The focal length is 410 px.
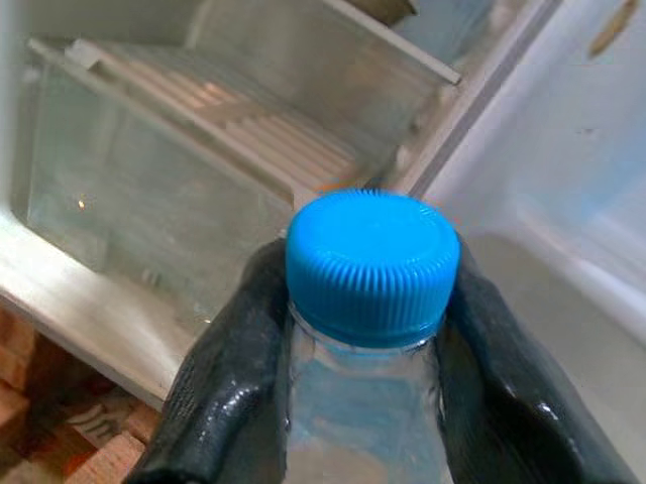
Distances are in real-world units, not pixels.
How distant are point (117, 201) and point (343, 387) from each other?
43.8 cm

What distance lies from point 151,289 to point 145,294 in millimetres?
12

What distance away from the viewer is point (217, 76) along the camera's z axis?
0.546 meters

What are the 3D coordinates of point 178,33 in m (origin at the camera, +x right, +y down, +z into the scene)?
(-0.214, -0.299, 0.601)

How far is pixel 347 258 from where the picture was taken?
0.063 metres

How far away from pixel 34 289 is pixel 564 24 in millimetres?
520

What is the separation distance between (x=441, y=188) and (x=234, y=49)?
49.3 cm

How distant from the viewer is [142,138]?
1.327 ft

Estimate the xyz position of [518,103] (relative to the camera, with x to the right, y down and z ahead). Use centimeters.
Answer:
(10.1, -6.9, 21.2)

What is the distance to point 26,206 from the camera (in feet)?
1.565

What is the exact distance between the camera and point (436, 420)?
0.082 metres

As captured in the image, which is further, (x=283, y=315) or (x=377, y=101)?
(x=377, y=101)

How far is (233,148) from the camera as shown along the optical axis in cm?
38.9

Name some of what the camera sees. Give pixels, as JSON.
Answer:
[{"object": "water bottle", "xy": [364, 333]}]

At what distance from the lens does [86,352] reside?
0.418 metres

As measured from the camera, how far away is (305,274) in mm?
65

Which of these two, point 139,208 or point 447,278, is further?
point 139,208

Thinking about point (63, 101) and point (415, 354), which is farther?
point (63, 101)
